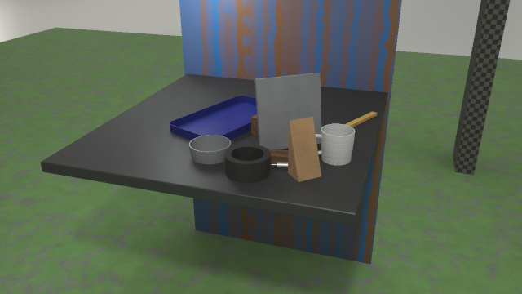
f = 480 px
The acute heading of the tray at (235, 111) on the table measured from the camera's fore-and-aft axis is 39 degrees.
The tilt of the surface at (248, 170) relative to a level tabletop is 90 degrees.
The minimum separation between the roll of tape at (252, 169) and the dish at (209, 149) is 2.5 cm.
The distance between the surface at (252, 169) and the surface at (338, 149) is 21.8 cm.
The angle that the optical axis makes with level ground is 25 degrees.
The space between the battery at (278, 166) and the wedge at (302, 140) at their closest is 1.1 cm.
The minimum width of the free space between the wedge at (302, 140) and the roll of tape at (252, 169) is 4.0 cm.
